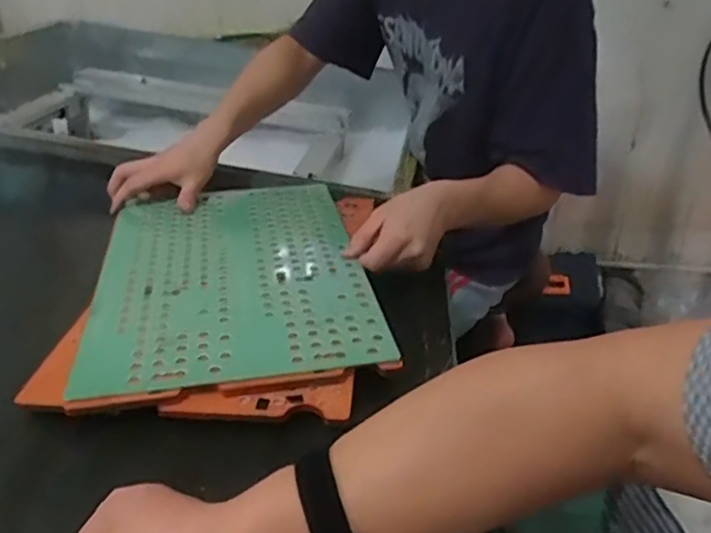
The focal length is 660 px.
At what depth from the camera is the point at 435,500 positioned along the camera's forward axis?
33.3 cm

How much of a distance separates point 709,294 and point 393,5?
1200 millimetres

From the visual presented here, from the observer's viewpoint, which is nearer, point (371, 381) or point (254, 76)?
point (371, 381)

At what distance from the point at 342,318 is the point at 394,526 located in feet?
1.002

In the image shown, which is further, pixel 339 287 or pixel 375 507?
pixel 339 287

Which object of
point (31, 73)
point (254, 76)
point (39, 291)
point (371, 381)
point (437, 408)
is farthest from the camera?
point (31, 73)

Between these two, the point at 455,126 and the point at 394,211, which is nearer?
the point at 394,211

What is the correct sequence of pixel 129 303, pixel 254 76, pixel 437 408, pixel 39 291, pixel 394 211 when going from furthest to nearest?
pixel 39 291 > pixel 254 76 > pixel 394 211 > pixel 129 303 > pixel 437 408

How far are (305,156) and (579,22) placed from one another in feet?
2.578

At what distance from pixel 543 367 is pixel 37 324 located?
3.858ft

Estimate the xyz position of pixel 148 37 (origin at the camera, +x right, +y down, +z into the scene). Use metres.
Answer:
(-0.528, -0.582, 1.678)

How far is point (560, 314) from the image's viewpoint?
1.700 m

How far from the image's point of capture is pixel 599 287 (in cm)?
173.1

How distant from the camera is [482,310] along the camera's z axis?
3.511ft

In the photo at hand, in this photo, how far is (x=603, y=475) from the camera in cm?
31.7

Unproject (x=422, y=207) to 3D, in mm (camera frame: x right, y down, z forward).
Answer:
(70, -61, 689)

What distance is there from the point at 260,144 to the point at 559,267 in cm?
80.8

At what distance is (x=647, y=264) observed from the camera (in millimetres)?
1785

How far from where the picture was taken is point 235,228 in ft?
2.624

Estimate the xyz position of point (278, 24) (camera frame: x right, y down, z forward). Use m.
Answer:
(-0.180, -0.568, 1.545)

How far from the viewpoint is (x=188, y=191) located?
2.777 feet

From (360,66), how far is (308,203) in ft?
1.135

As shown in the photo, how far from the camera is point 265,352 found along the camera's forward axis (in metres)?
0.584
